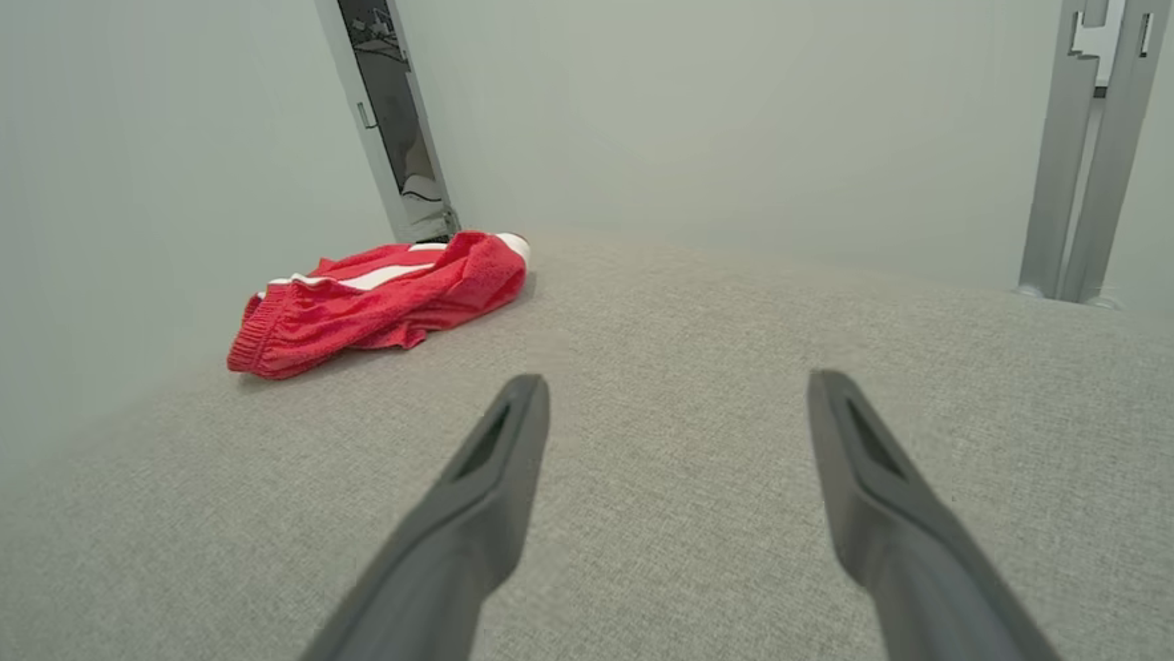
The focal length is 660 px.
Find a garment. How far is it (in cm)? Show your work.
Pixel: (372, 299)
Edge pixels: (238, 334), (526, 265)
Apparent size = √((526 − 238)² + (334 − 265)²) = 296 px
Actual size ≈ 19.2 cm
Distance from the camera = focal length × actual size ÷ apparent size = 660 × 19.2 ÷ 296 = 42.8 cm
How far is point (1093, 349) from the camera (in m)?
0.350
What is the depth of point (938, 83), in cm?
65.9
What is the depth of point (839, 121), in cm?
73.8
